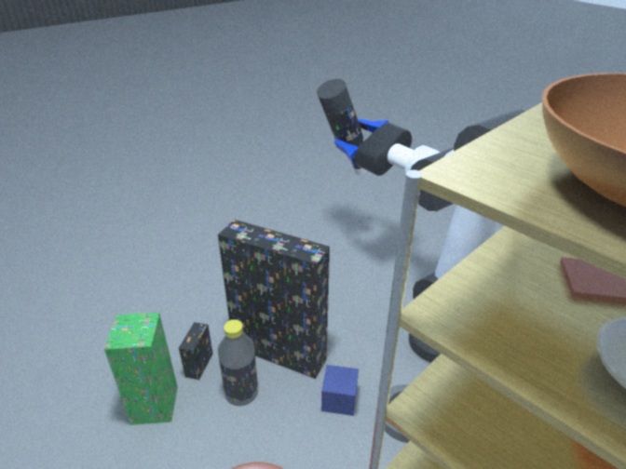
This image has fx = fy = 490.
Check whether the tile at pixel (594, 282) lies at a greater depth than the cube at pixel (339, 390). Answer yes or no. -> No.
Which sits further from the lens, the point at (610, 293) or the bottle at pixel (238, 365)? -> The bottle at pixel (238, 365) is further.
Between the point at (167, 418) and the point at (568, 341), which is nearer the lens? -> The point at (568, 341), I think.
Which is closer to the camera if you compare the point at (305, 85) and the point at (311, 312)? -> The point at (311, 312) is closer.
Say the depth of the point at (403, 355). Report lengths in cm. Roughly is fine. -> That's 101 cm.
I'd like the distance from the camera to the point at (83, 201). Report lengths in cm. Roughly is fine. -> It's 150 cm away.
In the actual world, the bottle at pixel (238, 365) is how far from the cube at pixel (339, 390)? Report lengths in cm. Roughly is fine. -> That's roughly 18 cm.
